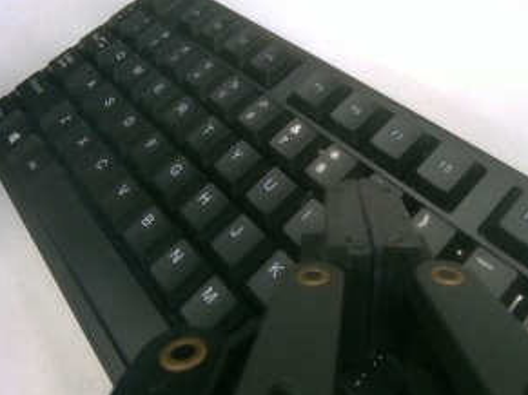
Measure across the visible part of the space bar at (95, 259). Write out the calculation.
Actual size: about 1.6 cm
Opposite edges: (74, 274), (113, 248)
Size in the image = sqrt((113 - 74)^2 + (274 - 248)^2) = 47 px
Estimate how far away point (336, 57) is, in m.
0.189
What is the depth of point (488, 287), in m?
0.101
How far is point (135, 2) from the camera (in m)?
0.212
